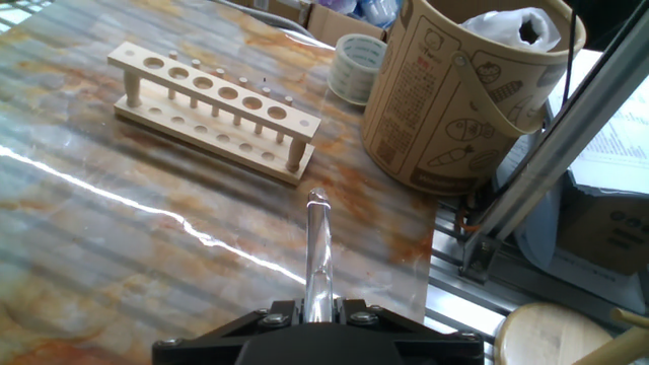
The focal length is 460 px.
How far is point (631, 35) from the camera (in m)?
0.341
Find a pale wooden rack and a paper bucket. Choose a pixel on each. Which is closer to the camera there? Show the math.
Pale wooden rack: pixel (160, 104), depth ≈ 56.4 cm
Paper bucket: pixel (451, 111), depth ≈ 49.8 cm
Comparison: 49.8 < 56.4
Closer to the camera: paper bucket
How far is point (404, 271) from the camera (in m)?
0.504
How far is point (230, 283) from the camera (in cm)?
44.3
